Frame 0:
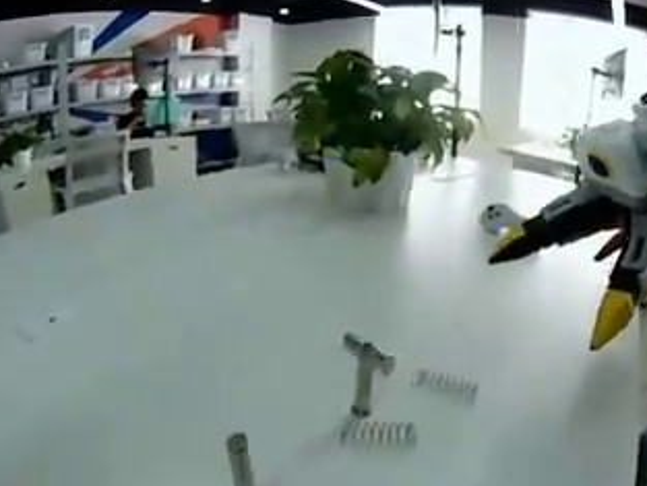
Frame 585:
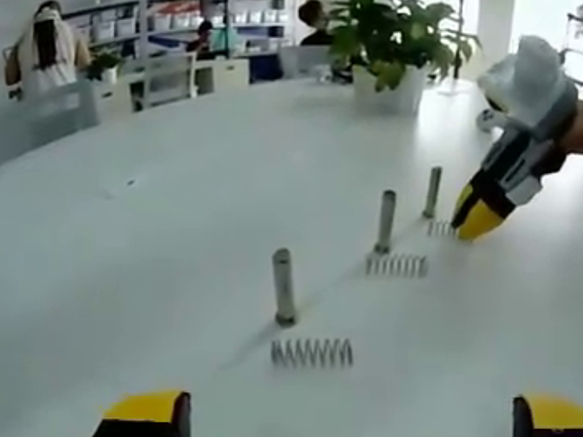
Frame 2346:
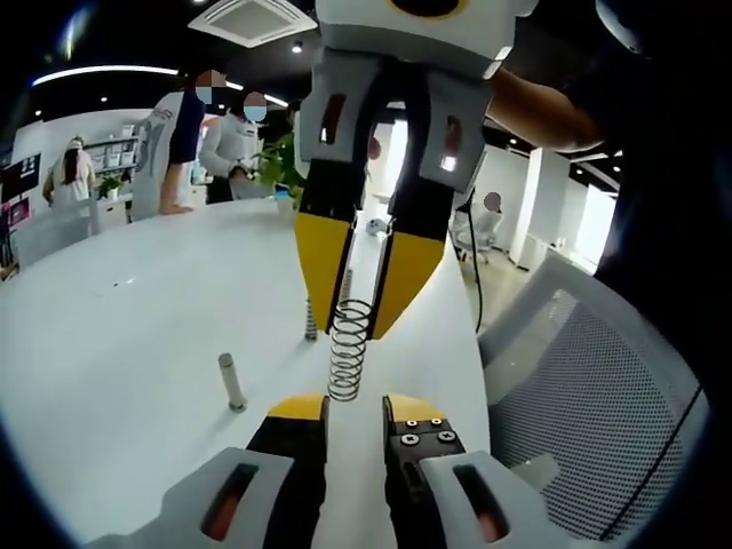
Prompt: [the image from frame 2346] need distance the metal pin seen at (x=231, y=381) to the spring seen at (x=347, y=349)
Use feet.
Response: 0.4 feet

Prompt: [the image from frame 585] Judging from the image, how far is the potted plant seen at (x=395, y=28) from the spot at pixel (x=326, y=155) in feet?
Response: 1.4 feet

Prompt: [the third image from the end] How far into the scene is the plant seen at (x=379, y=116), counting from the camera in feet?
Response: 2.7 feet

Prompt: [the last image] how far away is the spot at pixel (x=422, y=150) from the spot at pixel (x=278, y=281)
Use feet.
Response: 1.2 feet

